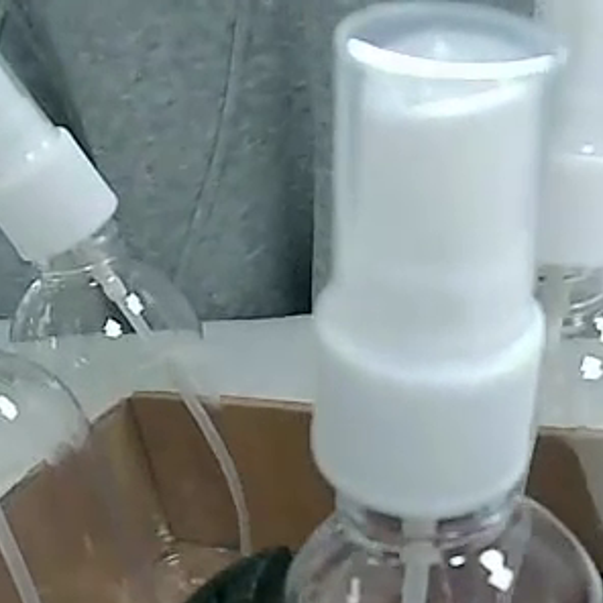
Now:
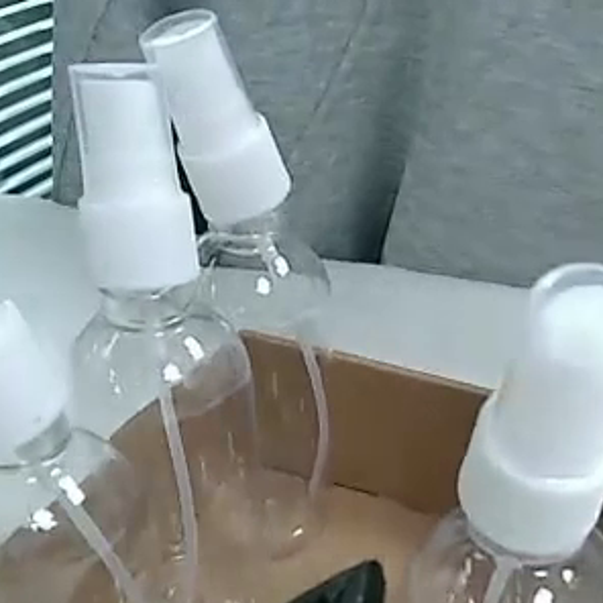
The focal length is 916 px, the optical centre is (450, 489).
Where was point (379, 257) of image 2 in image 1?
[309, 308]
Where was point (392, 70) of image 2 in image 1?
[280, 103]
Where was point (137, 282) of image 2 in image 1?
out of view
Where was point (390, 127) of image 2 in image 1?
[292, 166]
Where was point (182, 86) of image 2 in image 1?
out of view
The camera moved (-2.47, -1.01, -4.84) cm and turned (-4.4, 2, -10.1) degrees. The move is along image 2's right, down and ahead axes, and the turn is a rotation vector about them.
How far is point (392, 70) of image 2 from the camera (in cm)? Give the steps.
Same point in image 1: (280, 103)
Lens distortion: small
Without the rotation = (280, 103) rotated by (4.4, -2, 10.1) degrees = (320, -13)
Shift in y = -13 - 70 = -83 px
Pixels from centre = -13 - 489 = -502 px
Depth = (focal length × move down - pixels from centre × move ahead) / shift = (916 × (-1.01) - (-502) × (-4.84)) / (-83) = (-925.16 - 2429.68) / (-83) = -3354.84 / (-83) = 40.4 cm
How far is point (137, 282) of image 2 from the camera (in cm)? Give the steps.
Same point in image 1: out of view, so can't triangulate
Depth by eye ≈ 20.1 cm
